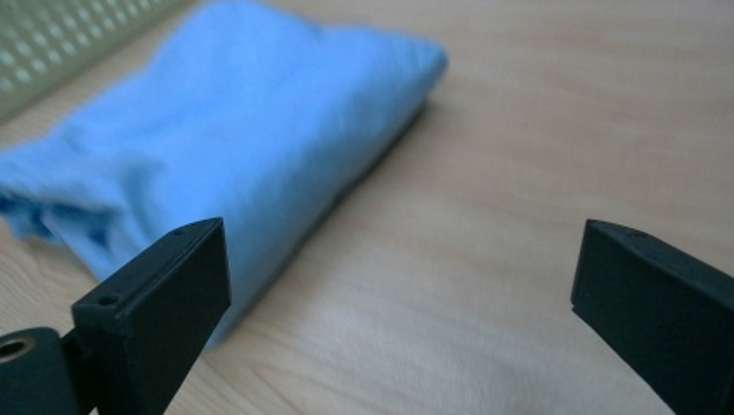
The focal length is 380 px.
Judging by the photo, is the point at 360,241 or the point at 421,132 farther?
the point at 421,132

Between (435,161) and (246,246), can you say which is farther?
(435,161)

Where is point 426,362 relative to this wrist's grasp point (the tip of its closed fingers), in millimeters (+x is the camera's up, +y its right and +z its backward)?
(-59, 17, -46)

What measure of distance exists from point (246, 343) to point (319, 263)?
0.052 meters

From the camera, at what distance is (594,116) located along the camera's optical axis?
0.770 ft

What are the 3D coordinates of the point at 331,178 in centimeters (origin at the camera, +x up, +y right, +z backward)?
(1.5, -1.9, -20.2)

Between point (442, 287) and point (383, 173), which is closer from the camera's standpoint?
point (442, 287)

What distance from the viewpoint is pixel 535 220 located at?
19.3 cm

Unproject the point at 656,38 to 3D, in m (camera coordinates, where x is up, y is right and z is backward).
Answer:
(0.123, 0.213, -0.274)

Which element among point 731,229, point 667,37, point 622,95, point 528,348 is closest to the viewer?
point 528,348

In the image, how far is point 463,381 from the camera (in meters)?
0.152

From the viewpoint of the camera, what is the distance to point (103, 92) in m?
0.299

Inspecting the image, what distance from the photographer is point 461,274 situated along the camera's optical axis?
0.181 metres

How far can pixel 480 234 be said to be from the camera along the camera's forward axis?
0.193 m

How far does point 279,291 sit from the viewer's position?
0.192m

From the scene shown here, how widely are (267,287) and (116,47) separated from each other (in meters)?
0.312

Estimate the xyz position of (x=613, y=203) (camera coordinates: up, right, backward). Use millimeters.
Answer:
(2, 129, -194)

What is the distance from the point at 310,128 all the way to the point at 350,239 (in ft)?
0.209

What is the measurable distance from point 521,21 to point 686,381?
31.6 cm

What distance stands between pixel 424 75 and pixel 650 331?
19.8 centimetres

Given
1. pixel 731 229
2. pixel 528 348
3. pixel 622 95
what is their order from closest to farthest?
pixel 528 348 → pixel 731 229 → pixel 622 95

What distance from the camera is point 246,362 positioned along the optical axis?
0.566 ft

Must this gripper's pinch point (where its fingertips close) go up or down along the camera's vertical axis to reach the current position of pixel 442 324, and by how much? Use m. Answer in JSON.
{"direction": "down", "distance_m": 0.046}

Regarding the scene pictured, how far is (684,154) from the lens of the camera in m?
0.208

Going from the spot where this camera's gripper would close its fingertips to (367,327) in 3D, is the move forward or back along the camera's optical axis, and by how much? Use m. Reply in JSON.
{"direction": "forward", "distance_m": 0.060}

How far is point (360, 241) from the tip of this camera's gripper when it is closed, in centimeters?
9.1

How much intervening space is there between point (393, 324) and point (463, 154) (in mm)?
113
